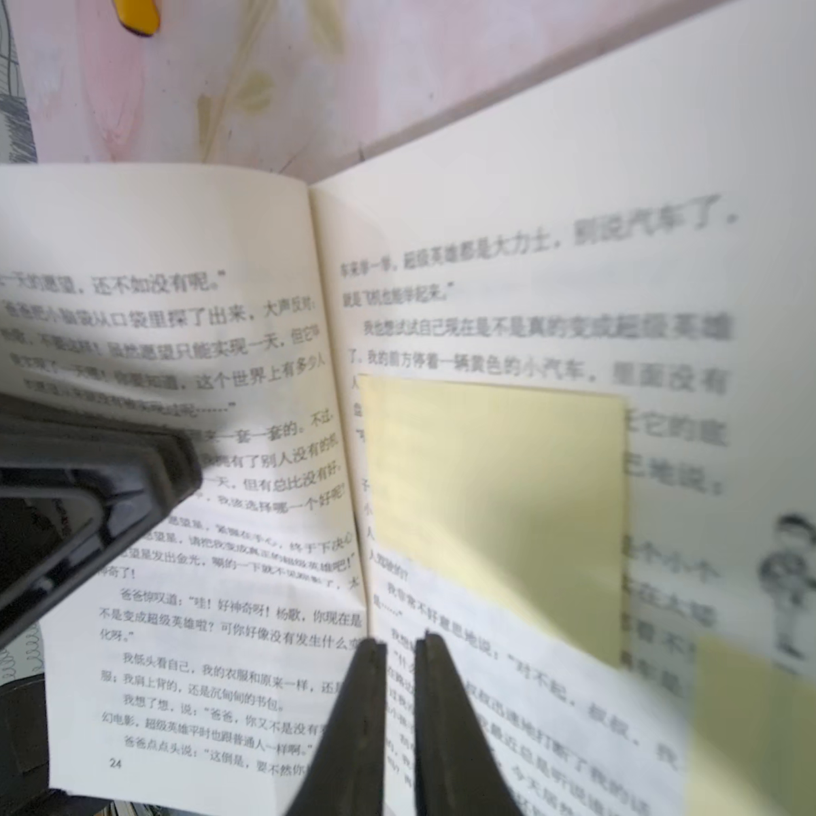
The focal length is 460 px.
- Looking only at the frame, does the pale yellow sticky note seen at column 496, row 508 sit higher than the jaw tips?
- yes
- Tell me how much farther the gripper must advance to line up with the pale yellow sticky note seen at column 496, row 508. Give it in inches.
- 0.9 inches
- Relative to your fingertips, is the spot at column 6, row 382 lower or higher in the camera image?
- higher
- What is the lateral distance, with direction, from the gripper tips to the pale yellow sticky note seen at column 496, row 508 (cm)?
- right 2.3 centimetres
